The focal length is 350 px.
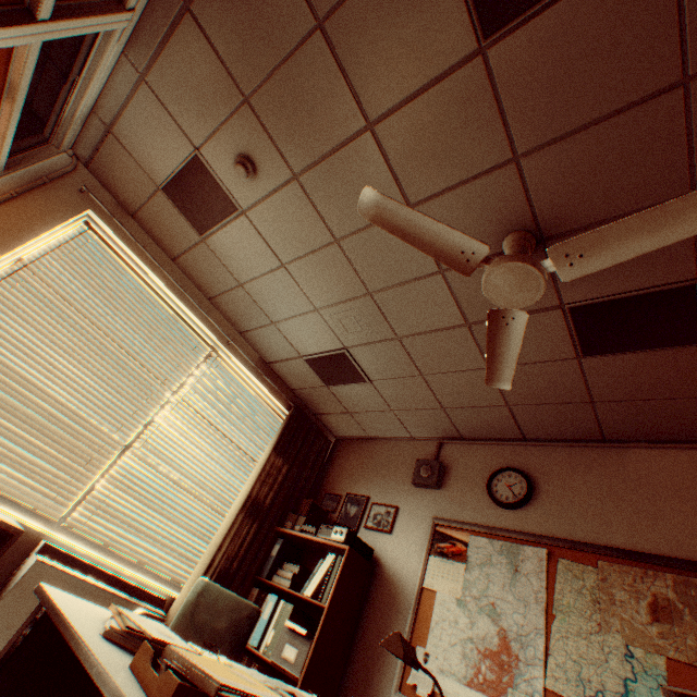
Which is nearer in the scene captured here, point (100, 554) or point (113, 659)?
point (113, 659)

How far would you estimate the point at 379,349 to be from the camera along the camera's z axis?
11.6ft

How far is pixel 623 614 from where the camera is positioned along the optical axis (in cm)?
237

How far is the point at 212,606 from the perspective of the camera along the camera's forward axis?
2689 millimetres

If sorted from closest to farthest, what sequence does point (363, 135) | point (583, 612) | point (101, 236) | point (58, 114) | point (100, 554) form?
1. point (363, 135)
2. point (583, 612)
3. point (58, 114)
4. point (100, 554)
5. point (101, 236)

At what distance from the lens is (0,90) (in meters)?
2.08

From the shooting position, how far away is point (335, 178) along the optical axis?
2430 millimetres

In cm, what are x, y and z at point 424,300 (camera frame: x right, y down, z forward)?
(63, -40, 288)

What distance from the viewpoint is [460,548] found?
3236 mm

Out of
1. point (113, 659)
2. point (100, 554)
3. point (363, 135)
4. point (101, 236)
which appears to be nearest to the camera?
point (113, 659)

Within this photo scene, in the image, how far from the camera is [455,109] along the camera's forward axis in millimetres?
1896

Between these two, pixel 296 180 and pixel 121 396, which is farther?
pixel 121 396

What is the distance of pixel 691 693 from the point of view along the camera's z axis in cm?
201

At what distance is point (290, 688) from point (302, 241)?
2.89 metres

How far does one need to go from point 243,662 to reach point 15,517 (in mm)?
2271

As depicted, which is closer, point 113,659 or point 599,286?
point 113,659

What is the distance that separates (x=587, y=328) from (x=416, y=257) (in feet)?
4.33

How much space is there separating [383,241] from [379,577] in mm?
3197

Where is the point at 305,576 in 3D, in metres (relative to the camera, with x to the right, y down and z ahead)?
(-0.44, 2.33, 3.56)

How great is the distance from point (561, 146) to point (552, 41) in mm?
457

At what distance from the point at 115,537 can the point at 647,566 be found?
4323mm

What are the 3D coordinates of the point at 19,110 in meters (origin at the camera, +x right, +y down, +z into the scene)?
(-2.12, -1.53, 2.24)

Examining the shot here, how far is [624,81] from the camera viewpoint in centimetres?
158
